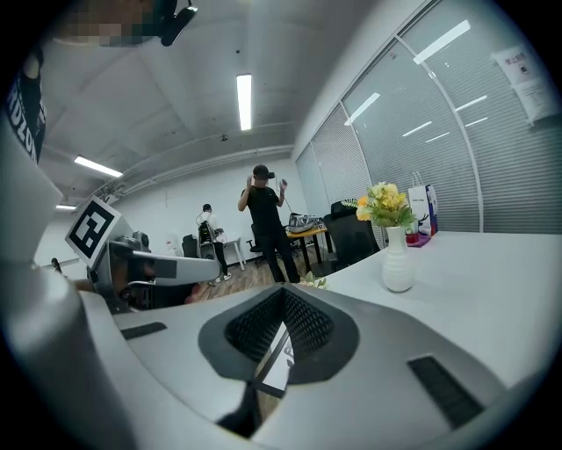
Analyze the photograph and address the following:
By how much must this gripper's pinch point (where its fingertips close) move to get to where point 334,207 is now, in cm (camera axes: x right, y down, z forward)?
(56.7, -19.3, 127.8)

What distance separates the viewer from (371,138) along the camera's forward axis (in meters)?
1.17

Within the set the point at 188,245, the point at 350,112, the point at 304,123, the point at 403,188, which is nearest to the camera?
the point at 403,188

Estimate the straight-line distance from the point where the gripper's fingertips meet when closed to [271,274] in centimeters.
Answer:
259.2

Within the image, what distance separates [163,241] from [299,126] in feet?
16.04

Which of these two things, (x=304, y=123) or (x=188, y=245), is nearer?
(x=304, y=123)

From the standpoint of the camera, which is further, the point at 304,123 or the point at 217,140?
the point at 217,140

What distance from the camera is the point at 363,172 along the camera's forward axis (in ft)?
4.72

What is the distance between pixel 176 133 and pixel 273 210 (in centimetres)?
329.1

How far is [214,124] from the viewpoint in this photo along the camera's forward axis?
2.60 meters

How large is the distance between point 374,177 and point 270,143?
3196mm

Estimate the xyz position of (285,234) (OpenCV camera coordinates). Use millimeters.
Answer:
(41, 177, 1725)

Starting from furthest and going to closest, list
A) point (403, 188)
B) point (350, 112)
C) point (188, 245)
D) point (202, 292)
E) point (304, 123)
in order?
point (188, 245), point (304, 123), point (202, 292), point (350, 112), point (403, 188)

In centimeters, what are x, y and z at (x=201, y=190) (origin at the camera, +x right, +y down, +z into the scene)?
(-231.7, -87.0, 339.1)

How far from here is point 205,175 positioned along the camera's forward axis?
3.42 meters

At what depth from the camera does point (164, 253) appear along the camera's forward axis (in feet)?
10.39

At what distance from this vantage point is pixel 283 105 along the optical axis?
8.318 ft

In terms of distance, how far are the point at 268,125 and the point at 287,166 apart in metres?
1.29

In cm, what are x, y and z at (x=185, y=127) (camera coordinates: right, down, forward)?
(-230.9, -221.2, 234.5)

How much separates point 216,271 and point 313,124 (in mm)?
2789

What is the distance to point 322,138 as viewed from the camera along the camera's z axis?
2024 mm

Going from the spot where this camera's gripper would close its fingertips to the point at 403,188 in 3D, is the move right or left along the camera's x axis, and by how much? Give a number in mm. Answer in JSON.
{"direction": "right", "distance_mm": 1164}

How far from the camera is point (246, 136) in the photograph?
341.6 cm

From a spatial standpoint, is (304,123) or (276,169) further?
(276,169)

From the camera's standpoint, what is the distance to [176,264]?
124 mm

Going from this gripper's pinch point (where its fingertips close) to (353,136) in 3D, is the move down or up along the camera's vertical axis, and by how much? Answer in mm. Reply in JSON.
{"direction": "up", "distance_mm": 1120}

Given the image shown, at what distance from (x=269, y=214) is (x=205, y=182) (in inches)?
114.79
